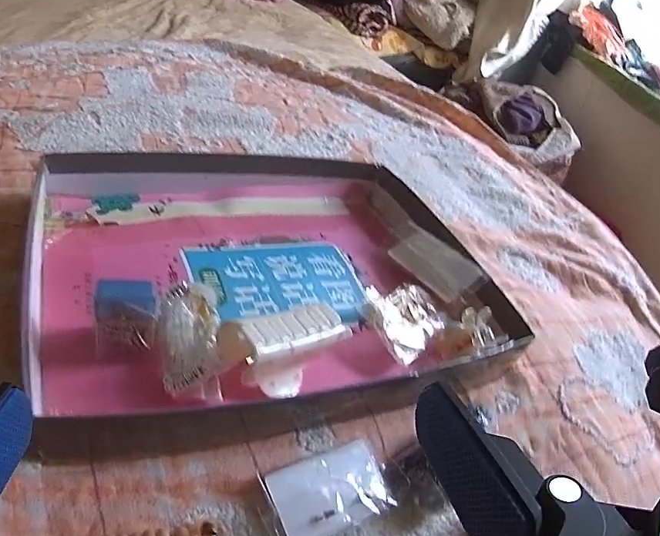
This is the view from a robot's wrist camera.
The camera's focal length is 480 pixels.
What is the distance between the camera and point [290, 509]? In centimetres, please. 19.7 cm
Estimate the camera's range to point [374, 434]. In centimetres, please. 25.5 cm
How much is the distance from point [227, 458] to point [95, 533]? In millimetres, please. 73 mm
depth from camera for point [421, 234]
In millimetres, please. 380 mm
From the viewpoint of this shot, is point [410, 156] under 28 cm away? no
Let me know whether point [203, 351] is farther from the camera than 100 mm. yes
